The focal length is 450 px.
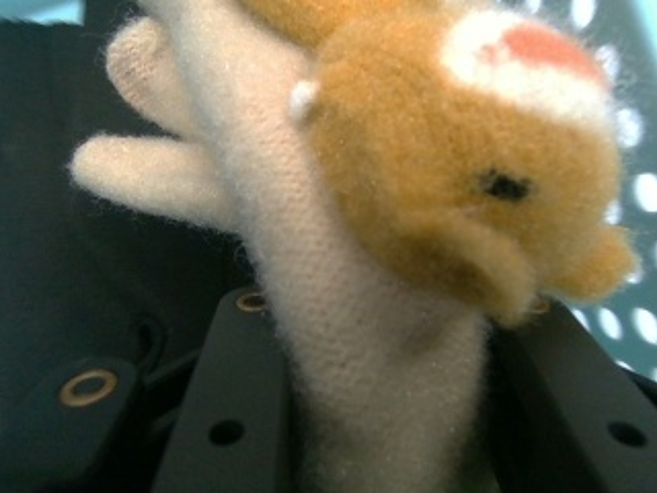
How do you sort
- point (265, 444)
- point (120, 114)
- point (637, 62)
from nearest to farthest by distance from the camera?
point (265, 444) < point (637, 62) < point (120, 114)

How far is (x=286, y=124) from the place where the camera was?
69 mm

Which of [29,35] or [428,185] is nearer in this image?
[428,185]

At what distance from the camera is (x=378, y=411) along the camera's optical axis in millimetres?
66

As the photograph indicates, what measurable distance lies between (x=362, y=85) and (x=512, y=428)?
5.4 cm

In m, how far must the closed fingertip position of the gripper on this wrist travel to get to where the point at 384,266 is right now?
0.043

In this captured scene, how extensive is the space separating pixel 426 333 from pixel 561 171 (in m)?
0.029

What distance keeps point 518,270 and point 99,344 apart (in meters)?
0.105

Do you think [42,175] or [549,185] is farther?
[42,175]

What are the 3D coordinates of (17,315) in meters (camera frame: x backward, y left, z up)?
(-0.139, 0.096, -0.021)

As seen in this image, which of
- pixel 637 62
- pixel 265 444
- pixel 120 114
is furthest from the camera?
pixel 120 114

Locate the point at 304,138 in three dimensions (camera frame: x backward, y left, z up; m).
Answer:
(-0.068, 0.004, 0.016)

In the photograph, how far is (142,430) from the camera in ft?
0.203

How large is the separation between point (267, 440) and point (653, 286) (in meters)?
0.094

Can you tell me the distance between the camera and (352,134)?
6.2cm

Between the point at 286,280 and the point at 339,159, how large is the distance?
20 millimetres

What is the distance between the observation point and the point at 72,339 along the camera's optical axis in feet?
0.414

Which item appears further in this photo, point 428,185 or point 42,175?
point 42,175

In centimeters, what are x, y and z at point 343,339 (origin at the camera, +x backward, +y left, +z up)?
(-6.6, -0.2, -1.4)

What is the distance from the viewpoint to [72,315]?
131 mm

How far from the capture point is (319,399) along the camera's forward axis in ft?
0.217

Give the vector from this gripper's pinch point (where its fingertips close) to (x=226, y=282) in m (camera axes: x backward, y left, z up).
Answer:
(-0.018, 0.036, -0.015)

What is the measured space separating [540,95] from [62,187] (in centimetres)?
13.4

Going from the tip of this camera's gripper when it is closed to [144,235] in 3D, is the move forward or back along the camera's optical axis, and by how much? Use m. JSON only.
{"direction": "forward", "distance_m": 0.025}

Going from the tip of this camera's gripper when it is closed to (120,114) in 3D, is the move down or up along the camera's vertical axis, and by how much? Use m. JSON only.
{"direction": "up", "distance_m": 0.036}

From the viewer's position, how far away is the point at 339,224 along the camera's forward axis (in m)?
0.066

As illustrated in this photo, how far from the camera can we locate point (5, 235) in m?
0.142
